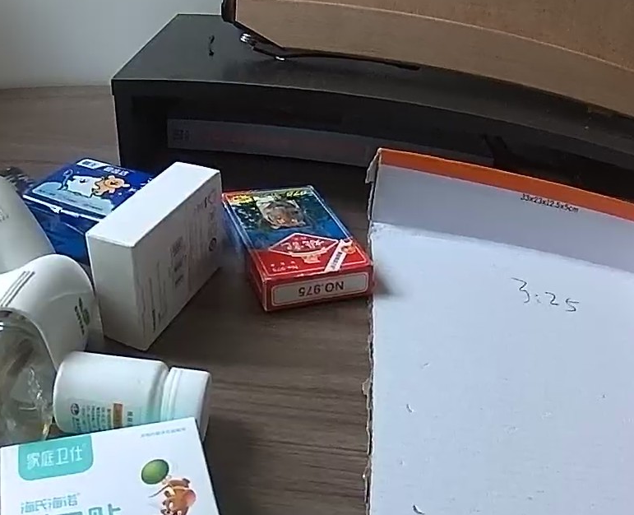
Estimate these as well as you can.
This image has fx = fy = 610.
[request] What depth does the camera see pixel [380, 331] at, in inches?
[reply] about 11.6 inches
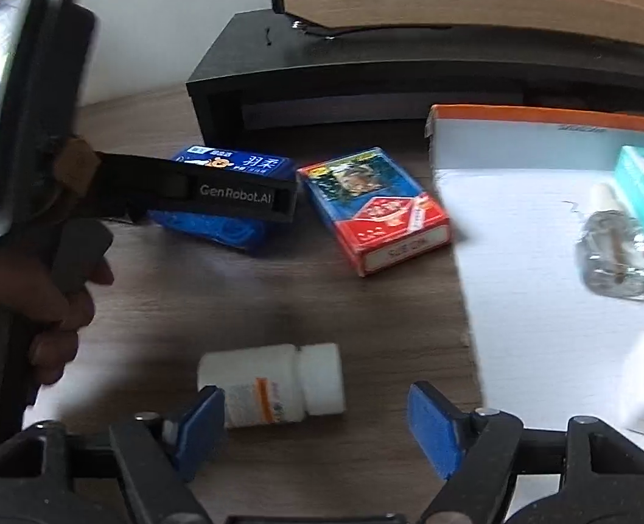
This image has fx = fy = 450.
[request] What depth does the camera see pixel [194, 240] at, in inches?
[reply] about 11.0 inches
